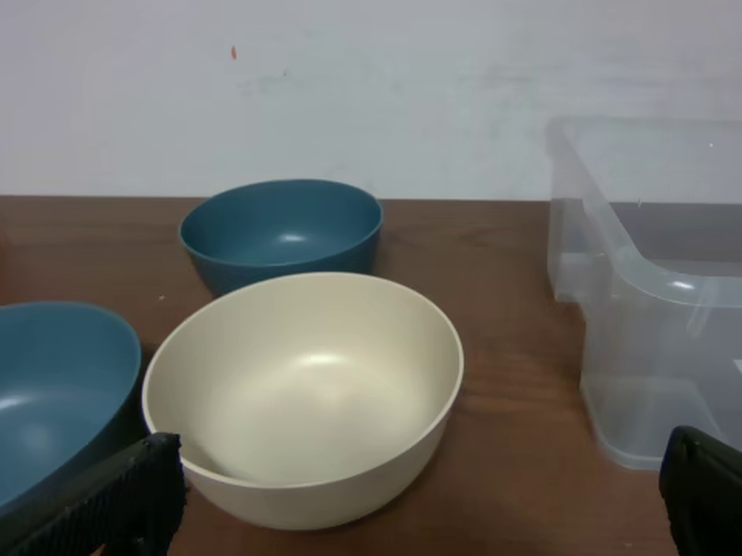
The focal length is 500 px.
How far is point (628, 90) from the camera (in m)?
0.53
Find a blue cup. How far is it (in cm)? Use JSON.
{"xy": [291, 226], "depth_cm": 48.2}
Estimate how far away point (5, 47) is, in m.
0.53
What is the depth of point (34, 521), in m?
0.06
